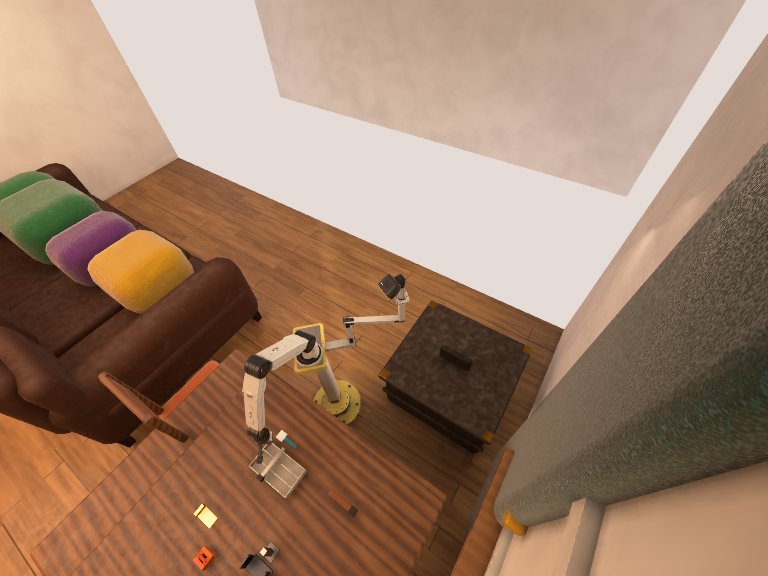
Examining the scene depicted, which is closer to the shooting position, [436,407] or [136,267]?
[436,407]

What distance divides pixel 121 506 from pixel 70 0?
461.4 cm

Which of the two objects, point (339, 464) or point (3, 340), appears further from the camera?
point (3, 340)

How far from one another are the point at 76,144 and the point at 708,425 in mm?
5488

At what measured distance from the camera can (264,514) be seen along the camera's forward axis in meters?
1.574

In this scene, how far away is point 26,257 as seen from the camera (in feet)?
9.829

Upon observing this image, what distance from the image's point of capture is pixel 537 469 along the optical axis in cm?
101.8

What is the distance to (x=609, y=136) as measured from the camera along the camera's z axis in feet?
11.953

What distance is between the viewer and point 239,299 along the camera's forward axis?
264.9 cm

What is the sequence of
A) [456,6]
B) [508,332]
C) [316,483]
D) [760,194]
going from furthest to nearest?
[456,6]
[508,332]
[316,483]
[760,194]

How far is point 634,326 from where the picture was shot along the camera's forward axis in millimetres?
784

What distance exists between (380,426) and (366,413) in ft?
0.463

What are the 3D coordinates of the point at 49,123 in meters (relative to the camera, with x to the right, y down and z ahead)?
(-3.507, -1.725, 3.658)

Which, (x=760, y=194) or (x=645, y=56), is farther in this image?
(x=645, y=56)

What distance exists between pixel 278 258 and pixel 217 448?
7.152 ft

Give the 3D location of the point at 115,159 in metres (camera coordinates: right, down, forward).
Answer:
(-3.298, -1.579, 4.286)

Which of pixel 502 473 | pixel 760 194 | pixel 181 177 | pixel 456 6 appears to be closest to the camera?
pixel 760 194

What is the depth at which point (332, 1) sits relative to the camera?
4.323m

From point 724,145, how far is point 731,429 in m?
1.207

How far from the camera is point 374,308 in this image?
3.170 meters

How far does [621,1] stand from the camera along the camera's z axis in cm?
292.9

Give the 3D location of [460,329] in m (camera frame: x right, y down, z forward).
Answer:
(0.538, 0.292, 2.452)

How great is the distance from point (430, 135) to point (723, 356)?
194.71 inches
